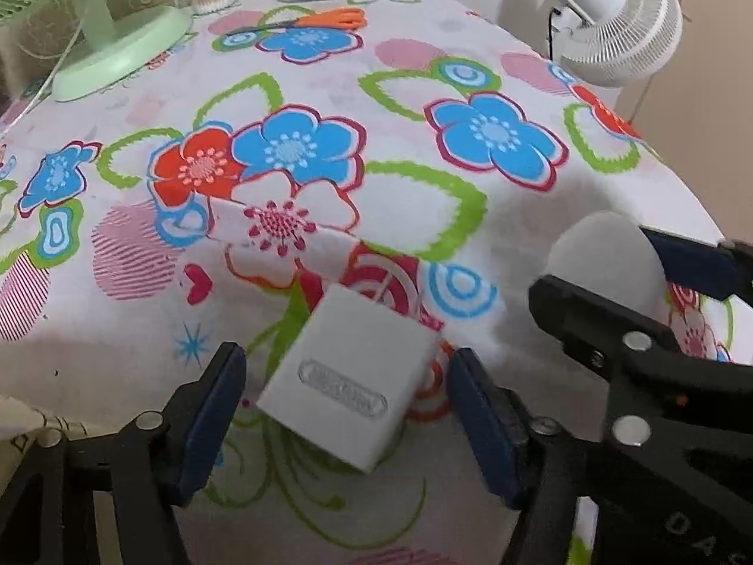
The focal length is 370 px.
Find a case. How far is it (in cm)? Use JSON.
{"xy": [606, 255], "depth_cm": 10.3}
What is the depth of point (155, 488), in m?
0.05
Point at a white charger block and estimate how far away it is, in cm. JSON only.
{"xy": [351, 386], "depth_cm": 9.6}
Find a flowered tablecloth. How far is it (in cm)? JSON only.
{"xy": [279, 89], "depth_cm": 21.7}
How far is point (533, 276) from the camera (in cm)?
13.6
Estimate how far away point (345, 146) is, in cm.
18.1
